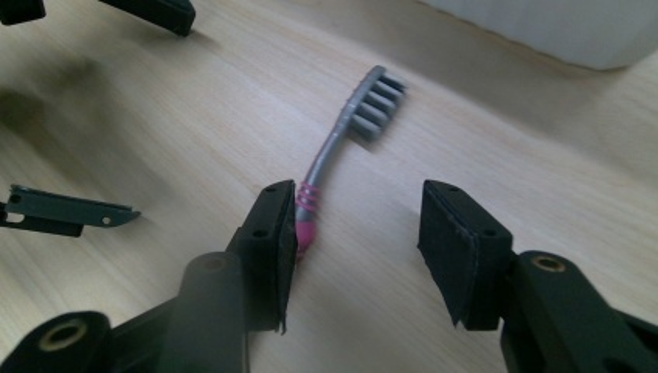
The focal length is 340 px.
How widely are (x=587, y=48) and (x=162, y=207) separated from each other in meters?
0.178

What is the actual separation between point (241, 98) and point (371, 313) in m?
0.108

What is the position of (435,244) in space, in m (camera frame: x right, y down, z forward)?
(0.029, 0.016, 0.090)

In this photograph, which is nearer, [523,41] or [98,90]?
[523,41]

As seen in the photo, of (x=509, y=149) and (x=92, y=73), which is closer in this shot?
(x=509, y=149)

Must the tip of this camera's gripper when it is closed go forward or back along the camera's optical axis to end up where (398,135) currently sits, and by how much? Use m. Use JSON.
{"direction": "forward", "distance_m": 0.024}

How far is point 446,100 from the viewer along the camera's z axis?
137 millimetres

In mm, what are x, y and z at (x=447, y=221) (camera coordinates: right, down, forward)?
(29, 9, 81)

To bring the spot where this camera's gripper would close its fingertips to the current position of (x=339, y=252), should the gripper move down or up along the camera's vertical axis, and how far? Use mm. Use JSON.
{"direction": "down", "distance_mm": 19}

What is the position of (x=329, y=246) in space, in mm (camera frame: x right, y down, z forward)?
(1, 23, 132)

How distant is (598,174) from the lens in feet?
0.392

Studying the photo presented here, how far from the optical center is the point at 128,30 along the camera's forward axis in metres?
0.180

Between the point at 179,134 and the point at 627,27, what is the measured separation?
173 millimetres

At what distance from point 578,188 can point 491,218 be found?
69mm

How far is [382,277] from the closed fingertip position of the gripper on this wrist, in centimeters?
3.2

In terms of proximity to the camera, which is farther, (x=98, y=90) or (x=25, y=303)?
(x=98, y=90)

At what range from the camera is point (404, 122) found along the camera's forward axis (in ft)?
0.451

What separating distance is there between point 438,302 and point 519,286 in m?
0.058

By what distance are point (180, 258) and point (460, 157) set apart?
12.2cm

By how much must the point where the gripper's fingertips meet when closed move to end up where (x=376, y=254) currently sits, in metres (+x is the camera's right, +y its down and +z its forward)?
(0.009, 0.019, 0.015)

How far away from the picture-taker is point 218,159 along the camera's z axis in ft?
0.494

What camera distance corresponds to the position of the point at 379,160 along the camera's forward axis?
136mm

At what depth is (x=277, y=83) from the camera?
15.4 centimetres

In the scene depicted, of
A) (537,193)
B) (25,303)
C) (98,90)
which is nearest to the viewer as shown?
(537,193)

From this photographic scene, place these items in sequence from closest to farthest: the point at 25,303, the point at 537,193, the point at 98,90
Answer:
the point at 537,193
the point at 25,303
the point at 98,90

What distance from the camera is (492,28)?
13.4 cm

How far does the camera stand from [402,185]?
13.2 cm
